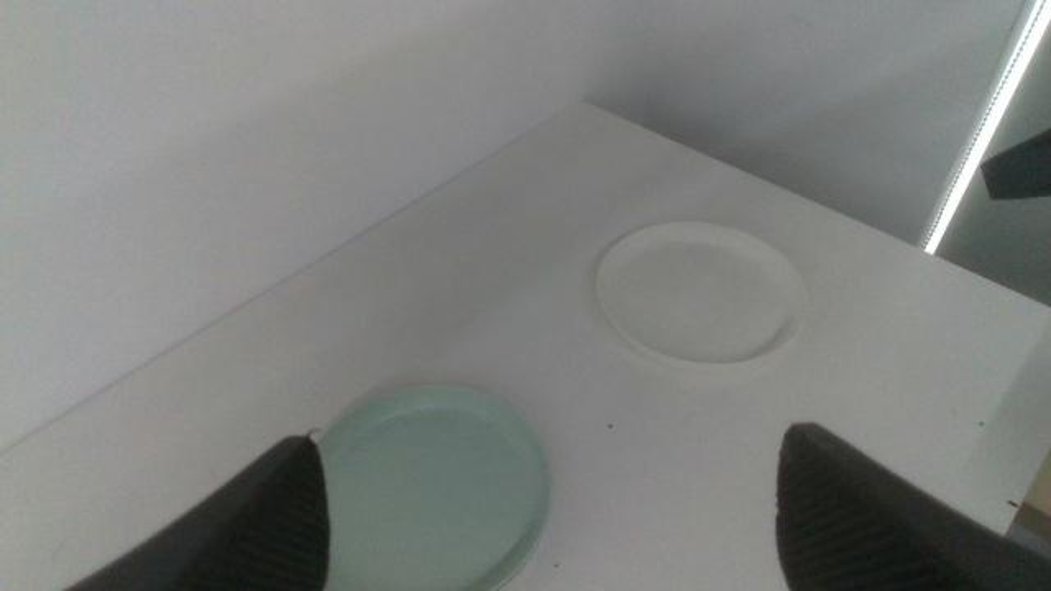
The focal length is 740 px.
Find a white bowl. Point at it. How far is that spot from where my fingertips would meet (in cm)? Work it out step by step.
Where the fingertips would meet: pixel (549, 489), depth: about 11.9 cm
White bowl: pixel (700, 294), depth: about 69.5 cm
Forward = object depth - fingertip depth = 69.5 - 11.9 = 57.6 cm
Right of the fingertips: about 16.0 cm
Down from the fingertips: about -3.2 cm
Distance = sqrt(forward^2 + right^2 + down^2) = sqrt(57.6^2 + 16.0^2 + (-3.2)^2) = 59.9 cm
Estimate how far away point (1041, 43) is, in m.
0.70
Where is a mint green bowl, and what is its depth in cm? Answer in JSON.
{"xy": [431, 490], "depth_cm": 58.2}
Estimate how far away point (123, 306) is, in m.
0.62
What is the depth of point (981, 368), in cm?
63.7
